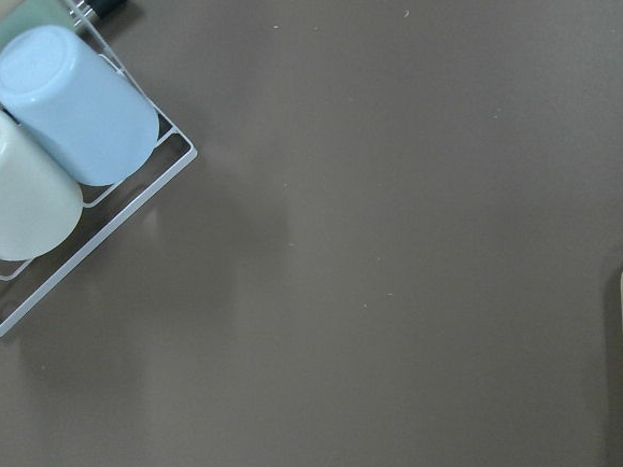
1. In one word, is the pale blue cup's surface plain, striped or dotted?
Plain
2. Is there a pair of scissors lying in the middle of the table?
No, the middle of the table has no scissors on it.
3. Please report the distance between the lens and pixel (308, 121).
44 centimeters
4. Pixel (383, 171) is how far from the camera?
43 centimeters
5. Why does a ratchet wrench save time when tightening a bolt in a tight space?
It can be swung back and forth to turn the bolt without being lifted off it each time.
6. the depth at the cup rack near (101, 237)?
42 centimeters
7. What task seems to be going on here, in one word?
Organizing
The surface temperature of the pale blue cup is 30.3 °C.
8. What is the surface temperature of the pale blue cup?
30.3 °C
